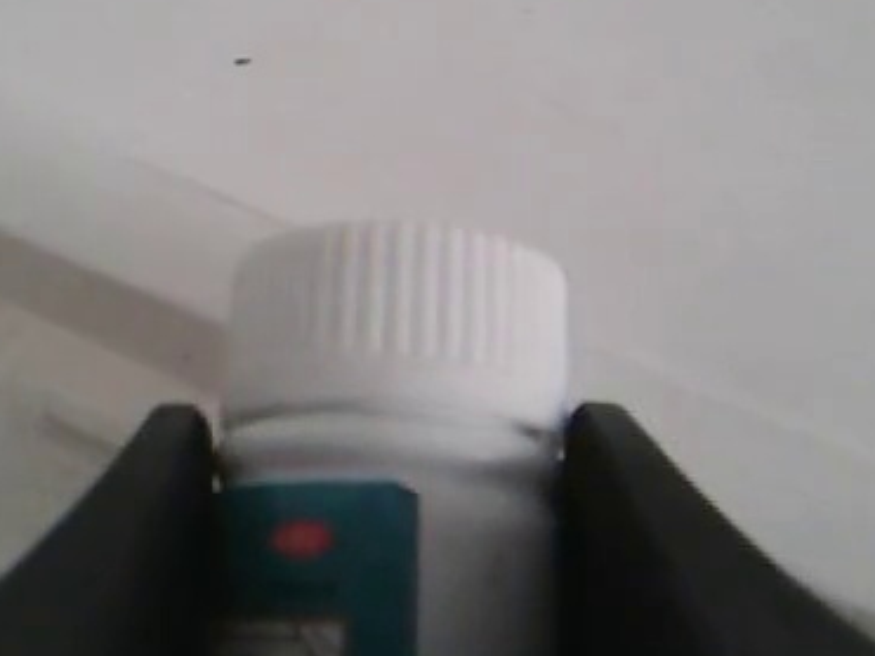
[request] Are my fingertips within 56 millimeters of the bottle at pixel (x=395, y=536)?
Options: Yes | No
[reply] Yes
